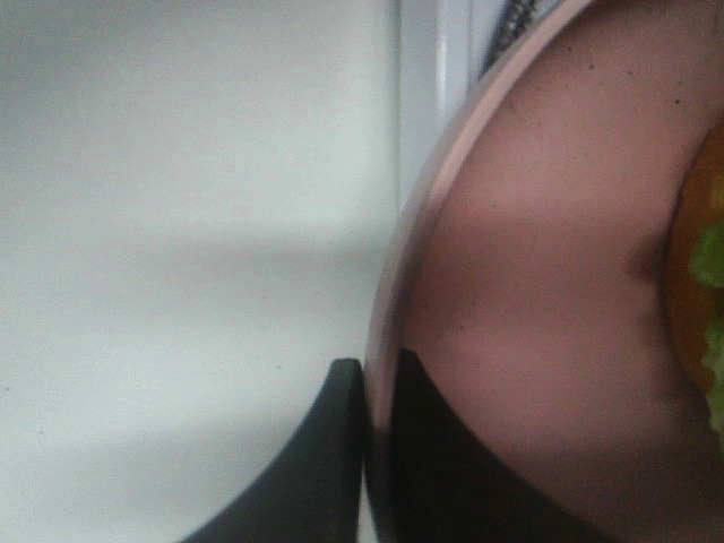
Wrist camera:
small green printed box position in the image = Can't see any small green printed box.
far object the point at (358, 468) vs the point at (632, 492) = The point at (632, 492).
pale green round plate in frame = No.
Euclidean distance the point at (235, 98) to the point at (329, 414) = 4.6 inches.
the burger near (704, 266) depth (from camera) = 5.3 inches.
round pink plate pixel = (531, 295)
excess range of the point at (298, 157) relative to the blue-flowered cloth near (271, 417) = Can't see any blue-flowered cloth.
